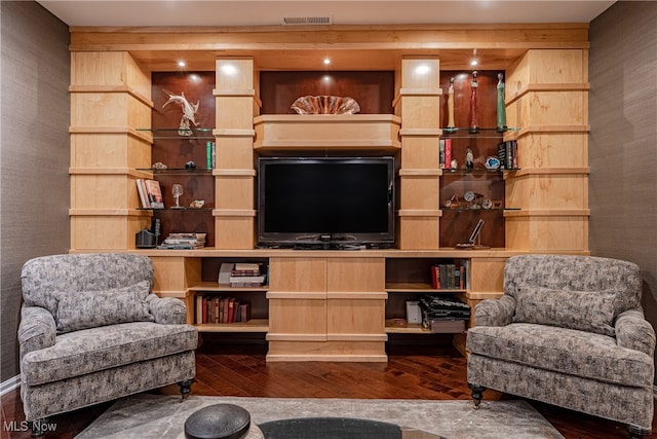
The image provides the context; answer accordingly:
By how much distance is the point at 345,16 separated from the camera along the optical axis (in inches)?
122

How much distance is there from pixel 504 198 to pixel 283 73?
8.00 ft

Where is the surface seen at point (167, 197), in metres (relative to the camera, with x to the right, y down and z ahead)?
(-1.55, -0.21, 3.67)

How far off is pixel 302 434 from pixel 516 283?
2.04 metres

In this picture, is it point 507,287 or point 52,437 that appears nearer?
point 52,437

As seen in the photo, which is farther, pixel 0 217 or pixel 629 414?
pixel 0 217

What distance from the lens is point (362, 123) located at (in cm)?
327

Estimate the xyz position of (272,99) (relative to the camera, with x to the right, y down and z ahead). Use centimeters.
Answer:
(-54, -116, 369)

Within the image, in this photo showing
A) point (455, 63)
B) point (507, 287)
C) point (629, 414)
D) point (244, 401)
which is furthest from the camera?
point (455, 63)

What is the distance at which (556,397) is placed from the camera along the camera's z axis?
214 cm

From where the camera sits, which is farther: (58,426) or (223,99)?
(223,99)

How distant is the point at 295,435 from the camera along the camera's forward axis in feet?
4.93

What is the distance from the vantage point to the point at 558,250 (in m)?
3.17

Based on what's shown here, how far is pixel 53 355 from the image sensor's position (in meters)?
2.04

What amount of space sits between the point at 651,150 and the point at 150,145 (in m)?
4.07

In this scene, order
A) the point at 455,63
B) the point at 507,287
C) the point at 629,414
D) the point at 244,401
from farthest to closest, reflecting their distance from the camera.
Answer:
the point at 455,63
the point at 507,287
the point at 244,401
the point at 629,414

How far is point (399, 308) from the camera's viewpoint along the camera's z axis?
3.60 m

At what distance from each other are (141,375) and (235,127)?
80.6 inches

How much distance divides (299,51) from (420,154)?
1.36m

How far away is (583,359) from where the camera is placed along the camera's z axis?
208 cm

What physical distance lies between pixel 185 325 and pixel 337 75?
260 centimetres

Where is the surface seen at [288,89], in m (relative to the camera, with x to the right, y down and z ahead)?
(-0.38, -1.25, 3.69)

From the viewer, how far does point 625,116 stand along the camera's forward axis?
2795 mm
